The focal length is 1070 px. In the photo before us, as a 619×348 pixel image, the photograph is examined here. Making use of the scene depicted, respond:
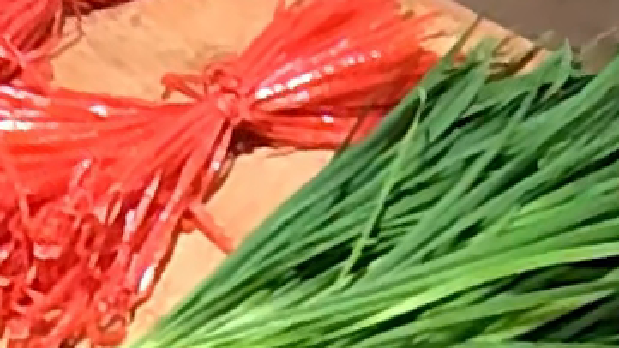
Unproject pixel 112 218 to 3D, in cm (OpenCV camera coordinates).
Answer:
(-10.1, 2.3, 55.3)

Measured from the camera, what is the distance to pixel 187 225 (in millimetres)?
591

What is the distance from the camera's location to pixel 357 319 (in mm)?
433

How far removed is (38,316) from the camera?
537mm

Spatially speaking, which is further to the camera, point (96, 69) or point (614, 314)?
point (96, 69)

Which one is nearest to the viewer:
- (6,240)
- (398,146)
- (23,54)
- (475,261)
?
(475,261)

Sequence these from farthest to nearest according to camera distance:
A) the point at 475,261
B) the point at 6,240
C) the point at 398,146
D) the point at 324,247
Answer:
the point at 398,146 → the point at 6,240 → the point at 324,247 → the point at 475,261

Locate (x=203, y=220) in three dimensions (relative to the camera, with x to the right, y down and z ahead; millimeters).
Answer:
(-58, 25, 591)

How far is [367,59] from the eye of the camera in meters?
0.656

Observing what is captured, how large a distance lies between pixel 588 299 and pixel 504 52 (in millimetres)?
271

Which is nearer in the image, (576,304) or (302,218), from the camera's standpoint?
(576,304)

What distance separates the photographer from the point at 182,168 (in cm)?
59.5

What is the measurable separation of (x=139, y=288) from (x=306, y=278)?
0.109m

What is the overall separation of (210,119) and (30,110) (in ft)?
0.332

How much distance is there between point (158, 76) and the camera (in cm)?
70.0

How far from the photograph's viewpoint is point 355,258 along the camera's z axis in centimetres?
49.2

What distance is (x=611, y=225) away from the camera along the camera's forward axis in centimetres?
46.8

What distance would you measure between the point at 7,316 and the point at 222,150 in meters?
0.159

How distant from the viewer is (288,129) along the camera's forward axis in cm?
64.1

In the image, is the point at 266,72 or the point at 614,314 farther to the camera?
the point at 266,72

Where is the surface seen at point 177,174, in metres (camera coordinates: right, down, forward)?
(-0.073, 0.000, 0.593)

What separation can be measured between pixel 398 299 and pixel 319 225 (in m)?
0.090

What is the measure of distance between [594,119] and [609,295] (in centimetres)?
12.2
